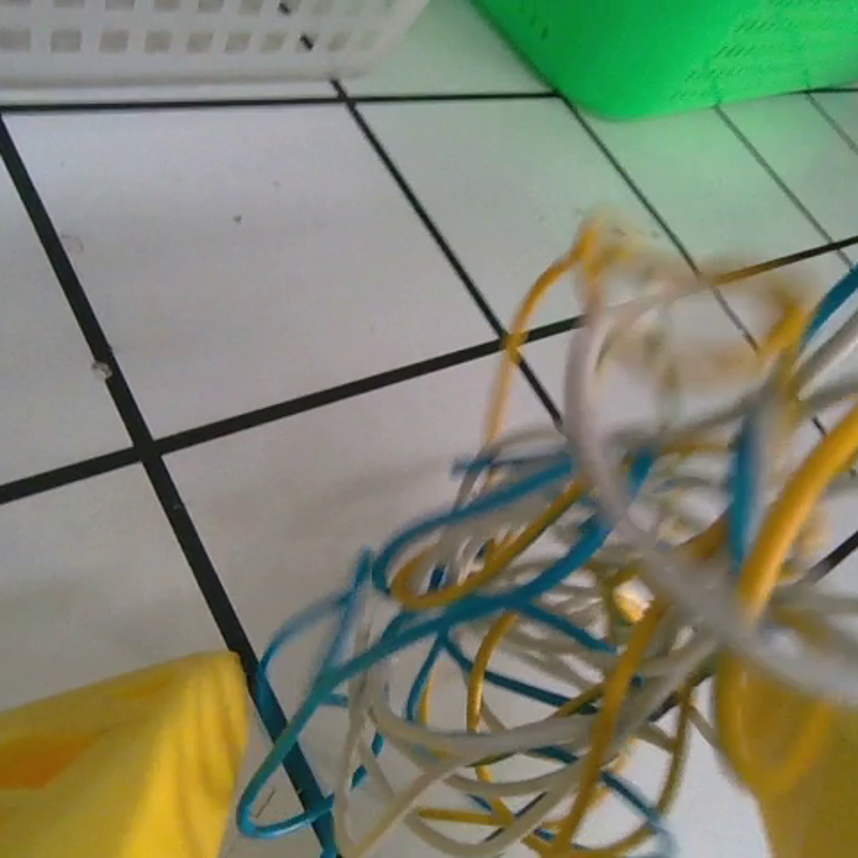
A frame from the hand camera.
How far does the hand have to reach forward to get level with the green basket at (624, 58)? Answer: ~8.6 in
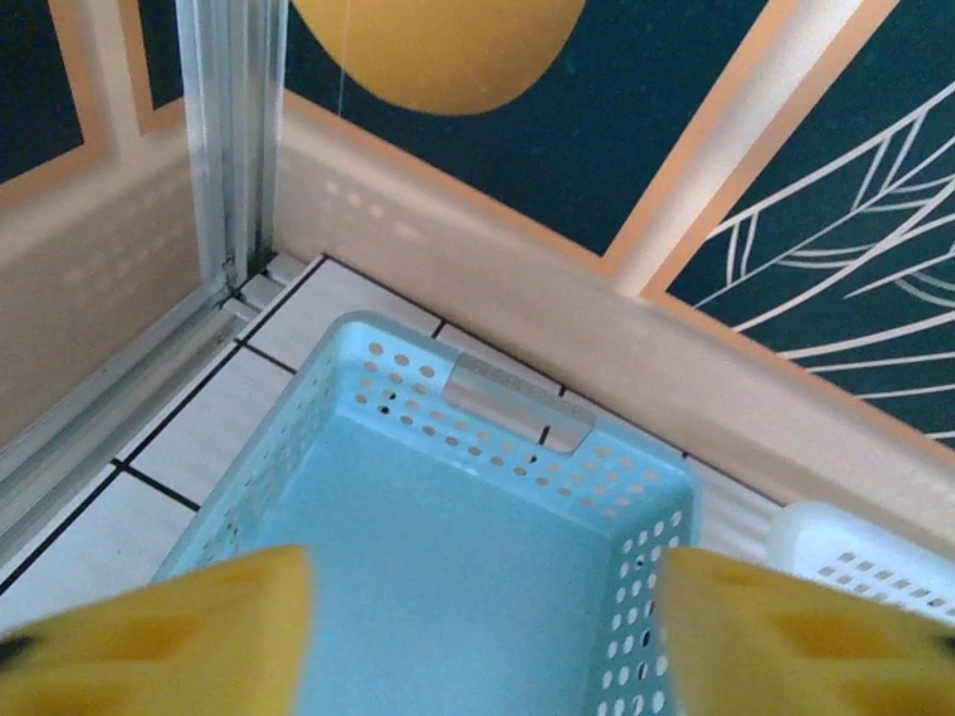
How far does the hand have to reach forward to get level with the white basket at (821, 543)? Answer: ~6.0 in
